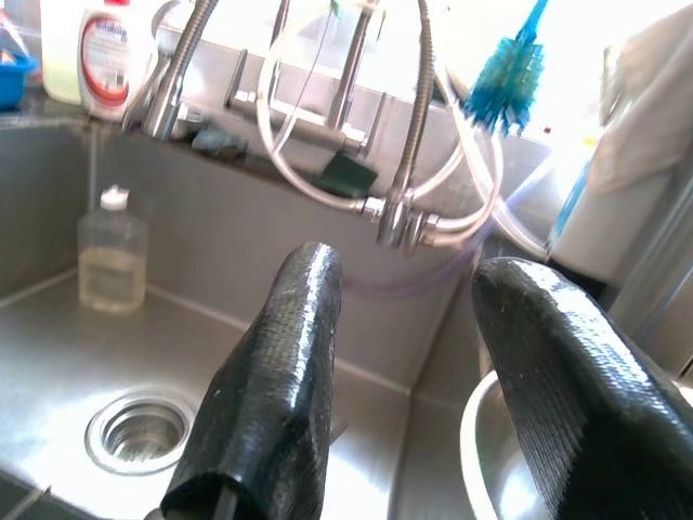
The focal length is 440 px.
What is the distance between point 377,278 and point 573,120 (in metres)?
0.278

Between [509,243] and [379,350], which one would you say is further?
[379,350]

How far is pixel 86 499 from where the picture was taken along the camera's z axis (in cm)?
37.0

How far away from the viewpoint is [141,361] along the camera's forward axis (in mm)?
517

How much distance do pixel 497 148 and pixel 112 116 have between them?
47.3cm

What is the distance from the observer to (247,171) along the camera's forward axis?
52.7cm

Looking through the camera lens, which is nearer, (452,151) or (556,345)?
(556,345)

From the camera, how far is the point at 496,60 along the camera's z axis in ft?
1.156

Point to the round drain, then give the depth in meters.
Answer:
(140, 427), 0.450 meters

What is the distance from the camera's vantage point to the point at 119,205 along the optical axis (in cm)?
51.6

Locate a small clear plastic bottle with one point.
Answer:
[110,265]

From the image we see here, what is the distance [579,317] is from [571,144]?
1.515 feet

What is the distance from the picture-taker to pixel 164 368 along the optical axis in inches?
20.29

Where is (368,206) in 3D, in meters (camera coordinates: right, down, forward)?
(0.019, -0.040, 0.389)

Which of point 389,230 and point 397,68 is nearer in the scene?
point 389,230

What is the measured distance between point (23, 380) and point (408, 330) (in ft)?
1.397

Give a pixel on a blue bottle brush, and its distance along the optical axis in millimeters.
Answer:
(511,76), 348 millimeters

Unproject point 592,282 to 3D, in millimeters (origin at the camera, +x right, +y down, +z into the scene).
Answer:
(227, 29, 402)

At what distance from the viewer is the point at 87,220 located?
52.6 centimetres

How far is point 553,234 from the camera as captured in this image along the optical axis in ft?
1.444
